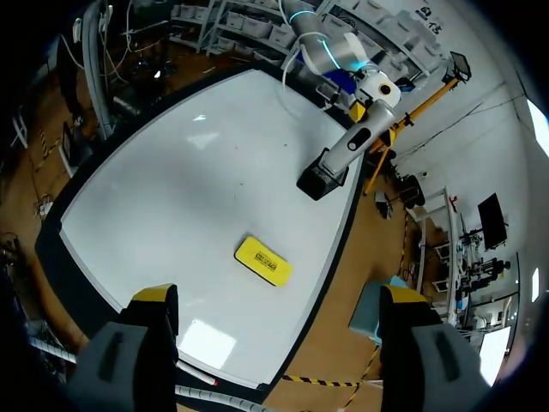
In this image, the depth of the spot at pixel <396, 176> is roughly 2.36 m.
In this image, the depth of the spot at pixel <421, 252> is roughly 1.77 m.
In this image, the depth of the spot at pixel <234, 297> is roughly 0.30 m.
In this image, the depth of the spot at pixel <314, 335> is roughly 1.09 m.
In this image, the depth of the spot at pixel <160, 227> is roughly 0.29 m.
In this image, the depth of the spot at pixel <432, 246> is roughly 2.13 m.
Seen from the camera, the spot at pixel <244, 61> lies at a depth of 1.46 m.
